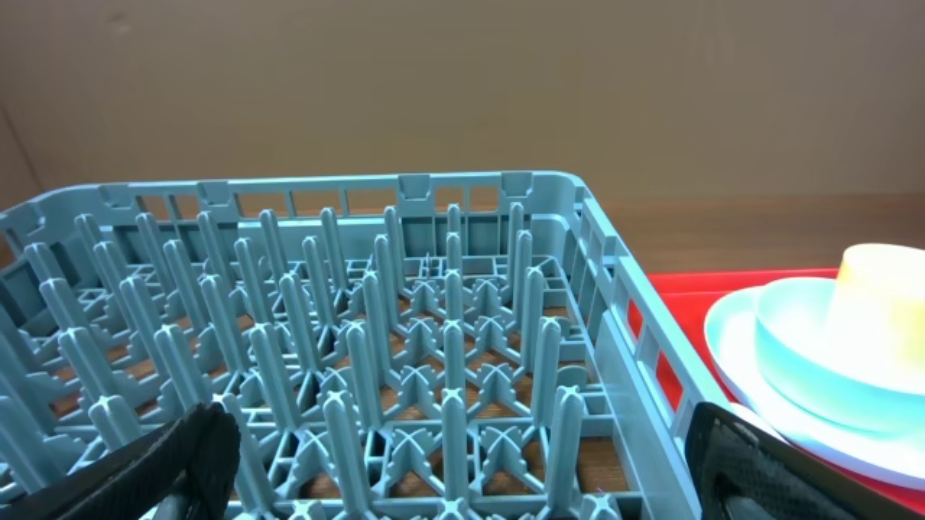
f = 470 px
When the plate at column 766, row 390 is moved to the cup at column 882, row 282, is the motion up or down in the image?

up

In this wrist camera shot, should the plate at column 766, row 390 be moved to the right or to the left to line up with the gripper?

left

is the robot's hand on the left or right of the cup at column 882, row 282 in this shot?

left

